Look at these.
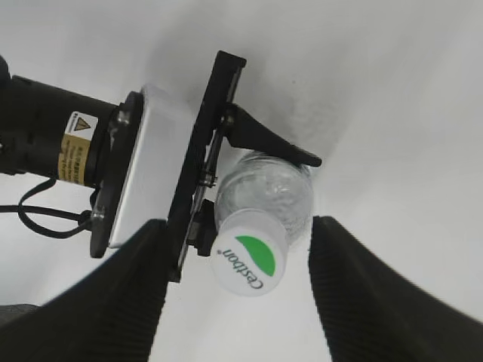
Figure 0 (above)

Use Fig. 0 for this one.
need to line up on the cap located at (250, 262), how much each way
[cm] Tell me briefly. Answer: The move is 0.5 cm right and 2.8 cm down.
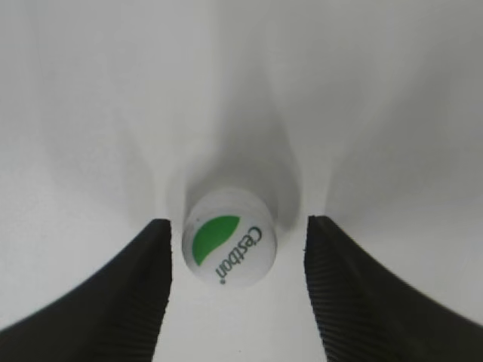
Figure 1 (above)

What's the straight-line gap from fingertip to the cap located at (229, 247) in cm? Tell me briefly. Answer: I estimate 0.5 cm.
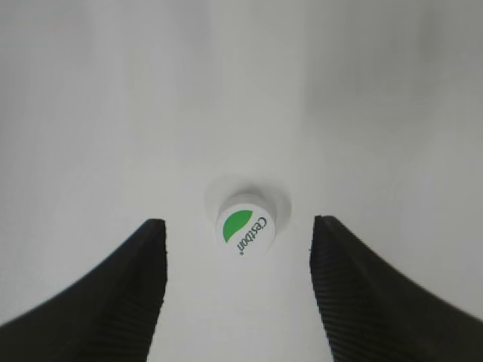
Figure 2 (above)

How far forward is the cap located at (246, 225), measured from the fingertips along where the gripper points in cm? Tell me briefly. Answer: The cap located at (246, 225) is 7.1 cm ahead.
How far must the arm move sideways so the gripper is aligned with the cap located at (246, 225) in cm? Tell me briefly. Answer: Probably 0.5 cm right.
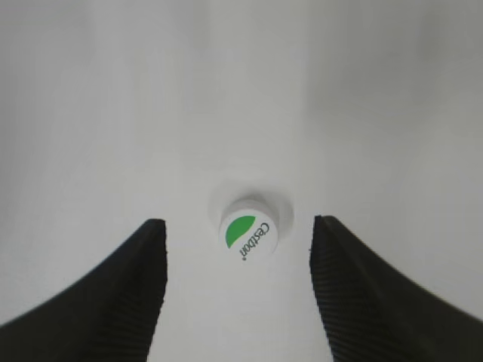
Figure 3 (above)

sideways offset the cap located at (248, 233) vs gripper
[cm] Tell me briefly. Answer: Best guess: 0.6 cm right.
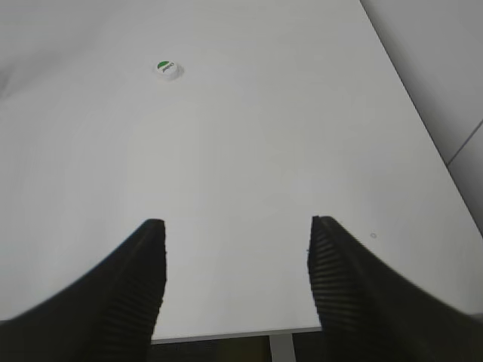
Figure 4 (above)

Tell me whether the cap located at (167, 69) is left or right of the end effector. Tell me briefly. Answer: left
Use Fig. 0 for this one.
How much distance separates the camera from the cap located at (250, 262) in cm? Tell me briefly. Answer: It's roughly 15.7 cm from the lens.
